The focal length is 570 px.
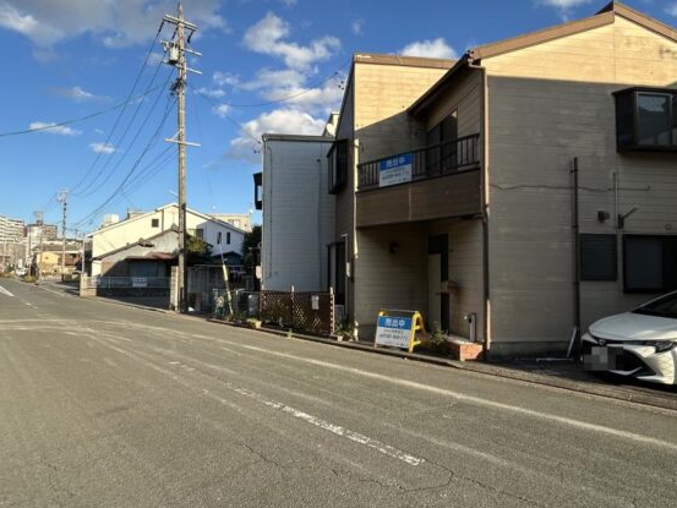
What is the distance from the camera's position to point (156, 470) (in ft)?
15.4

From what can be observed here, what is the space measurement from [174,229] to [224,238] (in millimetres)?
4853

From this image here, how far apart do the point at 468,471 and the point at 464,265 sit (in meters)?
8.22

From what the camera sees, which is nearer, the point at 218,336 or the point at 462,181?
the point at 462,181

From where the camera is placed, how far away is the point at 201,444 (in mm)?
5377

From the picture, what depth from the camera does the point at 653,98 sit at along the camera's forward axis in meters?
11.9

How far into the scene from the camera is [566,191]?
1179cm

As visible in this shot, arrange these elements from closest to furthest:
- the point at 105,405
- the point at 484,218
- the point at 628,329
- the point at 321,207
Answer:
the point at 105,405
the point at 628,329
the point at 484,218
the point at 321,207

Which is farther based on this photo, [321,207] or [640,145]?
[321,207]

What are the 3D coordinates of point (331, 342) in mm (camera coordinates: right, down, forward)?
(-194, 2248, 14545)

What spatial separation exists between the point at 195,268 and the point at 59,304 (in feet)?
24.8

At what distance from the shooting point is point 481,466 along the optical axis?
15.8 feet

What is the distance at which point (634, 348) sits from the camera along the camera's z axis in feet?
26.8

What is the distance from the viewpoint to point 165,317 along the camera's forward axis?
2317 cm

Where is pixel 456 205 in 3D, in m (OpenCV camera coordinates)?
(2.50, -1.04, 12.20)

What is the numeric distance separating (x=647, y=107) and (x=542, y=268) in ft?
13.2

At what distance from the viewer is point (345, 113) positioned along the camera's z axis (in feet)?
56.6

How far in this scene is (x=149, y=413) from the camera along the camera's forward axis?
21.6ft

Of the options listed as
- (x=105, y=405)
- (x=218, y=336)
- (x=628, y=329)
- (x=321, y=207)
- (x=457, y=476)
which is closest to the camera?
(x=457, y=476)

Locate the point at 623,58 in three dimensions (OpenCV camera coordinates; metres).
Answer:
(6.02, -4.14, 12.19)

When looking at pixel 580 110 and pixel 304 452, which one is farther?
pixel 580 110

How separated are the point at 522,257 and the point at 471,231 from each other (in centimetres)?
120

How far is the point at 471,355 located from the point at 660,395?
3.95 meters
